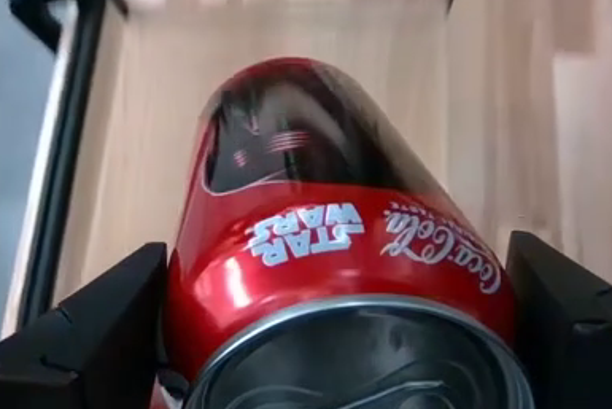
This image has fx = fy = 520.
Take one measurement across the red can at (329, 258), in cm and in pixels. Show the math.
Actual size ≈ 5.3 cm
Endpoints: (172, 258), (495, 258)
Apparent size = 495 - 172 = 323 px
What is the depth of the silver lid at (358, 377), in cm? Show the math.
Actual size ≈ 4.7 cm
Endpoints: (199, 377), (523, 377)
Apparent size = 523 - 199 = 324 px
Depth = focal length · actual size / apparent size = 520 · 4.7 / 324 = 7.5 cm
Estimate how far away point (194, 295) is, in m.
0.082
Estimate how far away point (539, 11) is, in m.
0.425
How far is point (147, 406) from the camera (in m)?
0.090
